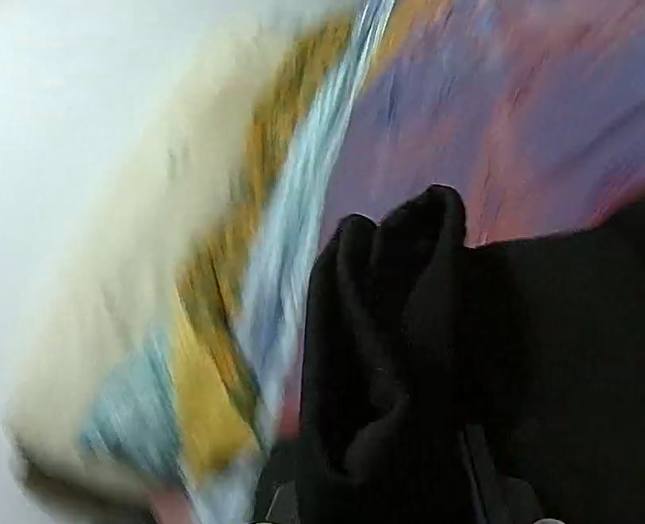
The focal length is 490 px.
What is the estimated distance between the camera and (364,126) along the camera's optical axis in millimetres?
859

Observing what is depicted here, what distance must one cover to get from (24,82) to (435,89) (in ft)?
5.28

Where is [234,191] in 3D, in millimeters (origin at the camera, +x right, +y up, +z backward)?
(-253, 201, -1365)

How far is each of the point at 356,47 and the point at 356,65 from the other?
113mm

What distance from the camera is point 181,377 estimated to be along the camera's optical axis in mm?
844

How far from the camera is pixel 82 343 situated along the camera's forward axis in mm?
1102

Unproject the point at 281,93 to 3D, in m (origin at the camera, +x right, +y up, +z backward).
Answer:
(-0.129, 0.488, -1.362)

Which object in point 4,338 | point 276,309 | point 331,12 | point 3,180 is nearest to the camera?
point 276,309

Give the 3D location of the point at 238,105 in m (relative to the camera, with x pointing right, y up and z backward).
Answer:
(-0.283, 0.506, -1.515)

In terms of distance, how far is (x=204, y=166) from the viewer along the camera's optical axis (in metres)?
1.37

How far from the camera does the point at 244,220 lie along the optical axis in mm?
1148

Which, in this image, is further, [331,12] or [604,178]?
[331,12]

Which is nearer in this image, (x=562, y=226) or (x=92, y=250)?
(x=562, y=226)

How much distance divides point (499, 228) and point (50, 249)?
4.340 feet

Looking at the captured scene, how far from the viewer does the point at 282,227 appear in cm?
94.1

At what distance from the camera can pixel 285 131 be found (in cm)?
119.8

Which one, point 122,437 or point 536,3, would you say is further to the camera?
point 122,437

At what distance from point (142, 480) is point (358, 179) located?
819mm

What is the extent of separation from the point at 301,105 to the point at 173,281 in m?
0.55

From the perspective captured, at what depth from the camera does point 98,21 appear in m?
1.72

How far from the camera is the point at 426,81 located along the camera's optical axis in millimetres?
643

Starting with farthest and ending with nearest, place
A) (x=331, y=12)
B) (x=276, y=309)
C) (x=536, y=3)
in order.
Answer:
(x=331, y=12) → (x=276, y=309) → (x=536, y=3)

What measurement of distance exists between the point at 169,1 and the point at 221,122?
0.94m
